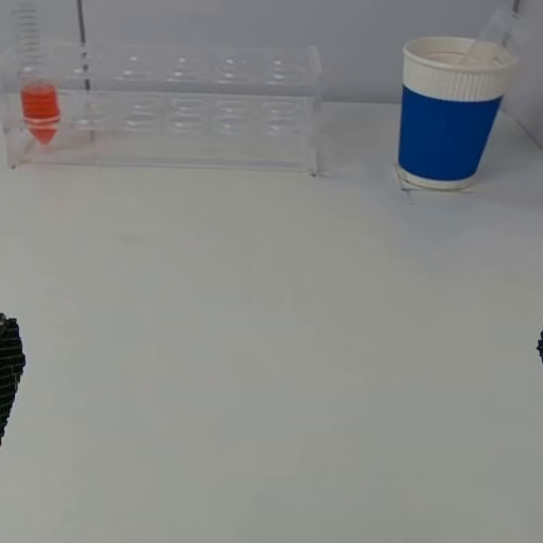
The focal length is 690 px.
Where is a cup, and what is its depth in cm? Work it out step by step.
Location: (452, 85)
Edges: (453, 189), (462, 37)
Apparent span = √((462 - 453)² + (189 - 37)²) = 152 px
Actual span ≈ 10.9 cm
Distance from the camera = focal length × actual span / apparent span = 690 × 10.9 / 152 = 49.5 cm
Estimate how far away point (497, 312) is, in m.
0.386
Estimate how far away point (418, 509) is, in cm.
27.5
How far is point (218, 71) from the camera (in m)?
0.663
